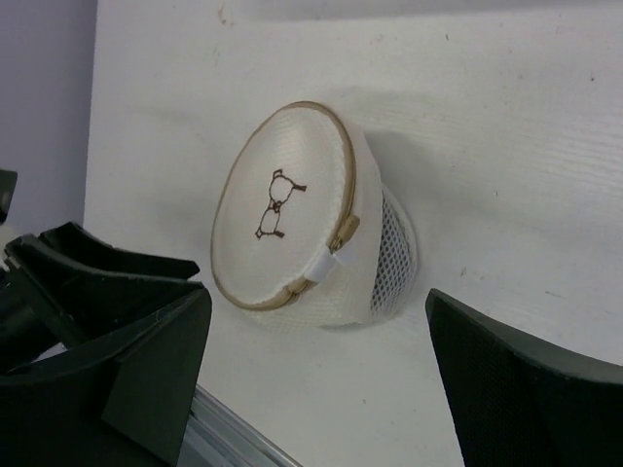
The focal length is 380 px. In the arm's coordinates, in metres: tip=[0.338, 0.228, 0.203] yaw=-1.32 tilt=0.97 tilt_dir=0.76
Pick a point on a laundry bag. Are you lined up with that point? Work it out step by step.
Laundry bag: at (312, 248)
Spot straight below the gripper: (459, 246)
Gap right in the image ≈ -0.058 m
Gap up in the image ≈ 0.004 m
Image right, in the arm's axes = (cos(yaw), sin(yaw)) = (cos(-1.32), sin(-1.32)) = (0.248, -0.969)
Image up, in the arm's axes = (-sin(yaw), cos(yaw)) = (0.969, 0.248)
Move = gap right * image right + gap up * image up = -0.058 * (0.248, -0.969) + 0.004 * (0.969, 0.248) = (-0.011, 0.057) m
Goal = tip + move = (0.338, 0.228) + (-0.011, 0.057) = (0.327, 0.285) m
Distance to move = sqrt((-0.011)^2 + 0.057^2) = 0.058 m
Lined up (within 0.02 m)? 0.058 >= 0.02, so no
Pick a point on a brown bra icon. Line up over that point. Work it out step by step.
Brown bra icon: at (282, 185)
Spot straight below the gripper: (459, 246)
Gap right in the image ≈ -0.103 m
Gap up in the image ≈ 0.048 m
Image right, in the arm's axes = (cos(yaw), sin(yaw)) = (cos(-1.32), sin(-1.32)) = (0.248, -0.969)
Image up, in the arm's axes = (-sin(yaw), cos(yaw)) = (0.969, 0.248)
Move = gap right * image right + gap up * image up = -0.103 * (0.248, -0.969) + 0.048 * (0.969, 0.248) = (0.021, 0.112) m
Goal = tip + move = (0.338, 0.228) + (0.021, 0.112) = (0.359, 0.340) m
Distance to move = sqrt(0.021^2 + 0.112^2) = 0.114 m
Lined up to begin with (within 0.02 m)? 0.114 >= 0.02, so no
